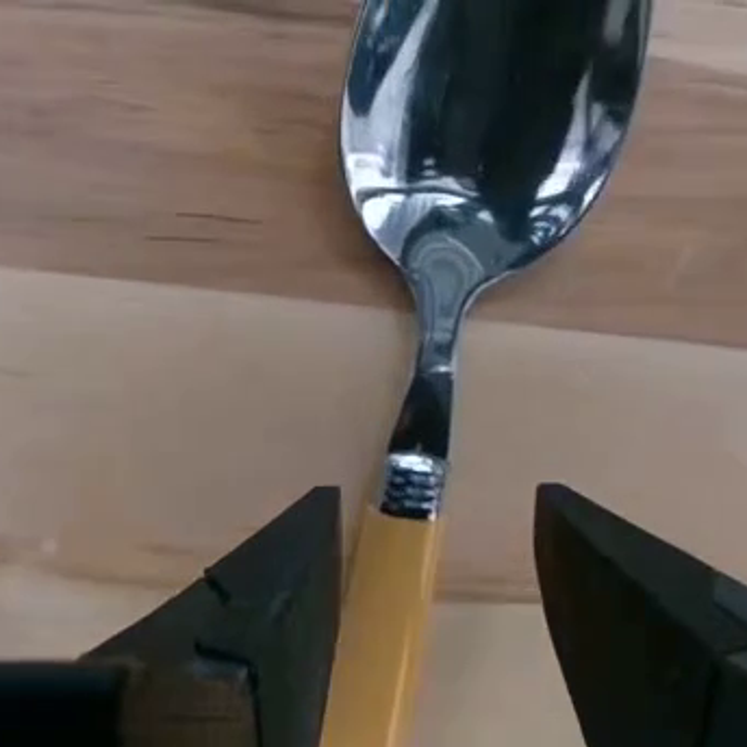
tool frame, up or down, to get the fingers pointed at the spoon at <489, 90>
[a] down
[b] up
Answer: b
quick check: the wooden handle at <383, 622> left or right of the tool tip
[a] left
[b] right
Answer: a
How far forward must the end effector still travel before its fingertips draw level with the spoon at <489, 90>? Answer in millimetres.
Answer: 18 millimetres.
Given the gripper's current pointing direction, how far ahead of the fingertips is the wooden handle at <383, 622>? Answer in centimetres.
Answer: 0.5 centimetres.
